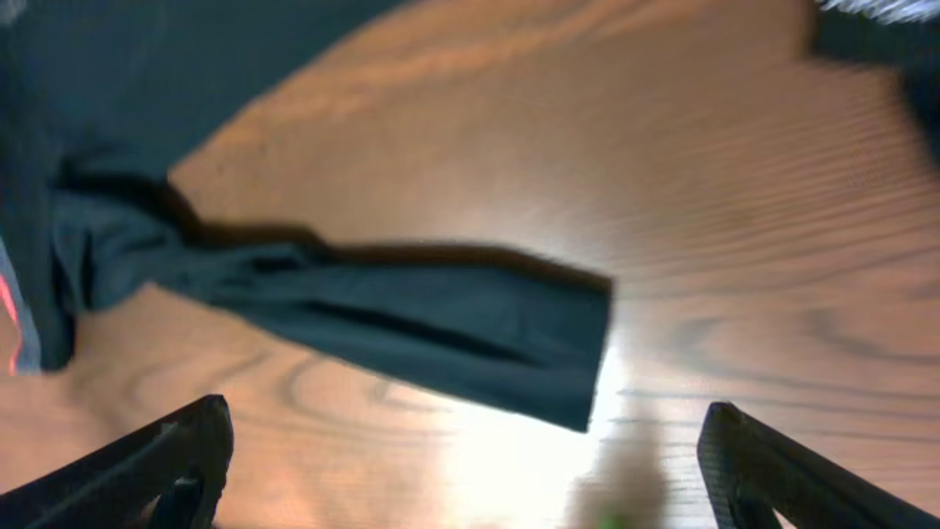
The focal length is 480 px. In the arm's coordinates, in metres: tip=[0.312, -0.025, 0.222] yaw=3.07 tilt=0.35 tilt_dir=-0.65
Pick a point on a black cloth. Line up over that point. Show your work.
Black cloth: pixel (128, 74)
Spot straight below the gripper: (572, 235)
Offset right in the image ≈ -0.363 m
Offset up in the image ≈ 0.113 m
Image right, in the arm's axes = (cos(yaw), sin(yaw)) = (cos(3.07), sin(3.07)) = (-0.997, 0.072)
Image up, in the arm's axes = (-sin(yaw), cos(yaw)) = (-0.072, -0.997)
Move = offset right * image right + offset up * image up = -0.363 * (-0.997, 0.072) + 0.113 * (-0.072, -0.997) = (0.354, -0.139) m
Goal = tip + move = (0.312, -0.025) + (0.354, -0.139) = (0.666, -0.164) m
Length of the move = sqrt(0.354^2 + (-0.139)^2) = 0.380 m
Lined up before the move (within 0.02 m)? 0.380 >= 0.02, so no
